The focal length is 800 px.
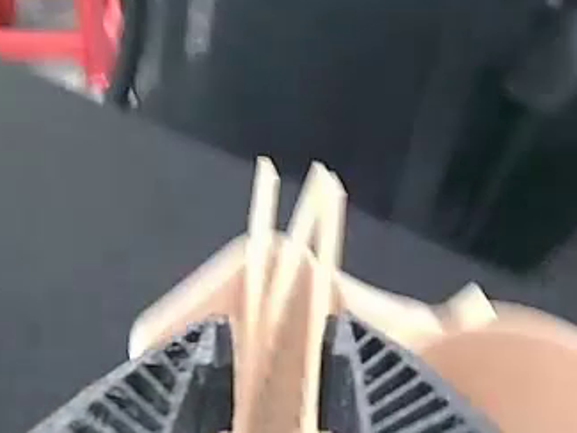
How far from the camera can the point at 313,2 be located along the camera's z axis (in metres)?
0.69

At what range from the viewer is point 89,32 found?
51.53 inches

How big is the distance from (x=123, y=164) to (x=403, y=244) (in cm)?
17.7

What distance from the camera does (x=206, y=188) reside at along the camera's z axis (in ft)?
1.58

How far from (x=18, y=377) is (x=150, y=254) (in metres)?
0.10

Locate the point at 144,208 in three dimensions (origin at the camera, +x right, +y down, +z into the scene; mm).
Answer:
(-83, -5, 467)

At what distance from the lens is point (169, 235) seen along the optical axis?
1.488 feet

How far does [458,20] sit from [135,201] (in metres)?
0.31

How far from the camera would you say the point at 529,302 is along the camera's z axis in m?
0.45

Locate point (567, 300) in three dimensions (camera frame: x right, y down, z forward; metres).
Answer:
(0.157, 0.047, 0.455)

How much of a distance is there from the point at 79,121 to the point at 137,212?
0.318ft

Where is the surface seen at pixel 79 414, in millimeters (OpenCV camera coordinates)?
(-26, 25, 102)

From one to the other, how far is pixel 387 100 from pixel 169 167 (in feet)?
0.89

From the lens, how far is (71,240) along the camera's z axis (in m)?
0.45

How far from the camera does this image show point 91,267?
433 millimetres

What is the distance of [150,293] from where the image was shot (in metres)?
0.42

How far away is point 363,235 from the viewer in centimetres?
47.4
